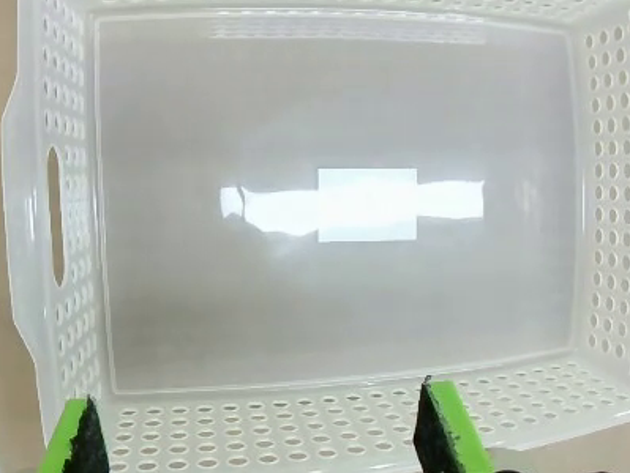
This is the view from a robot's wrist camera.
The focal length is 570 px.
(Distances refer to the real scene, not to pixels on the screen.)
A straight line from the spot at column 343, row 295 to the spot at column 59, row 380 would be 0.139 meters long.
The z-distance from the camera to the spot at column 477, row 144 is 0.283 meters.
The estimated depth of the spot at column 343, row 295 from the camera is 0.276 meters.
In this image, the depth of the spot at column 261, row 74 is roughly 0.258 meters.
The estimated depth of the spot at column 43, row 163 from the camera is 0.182 meters.
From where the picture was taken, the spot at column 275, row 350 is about 0.271 meters away.
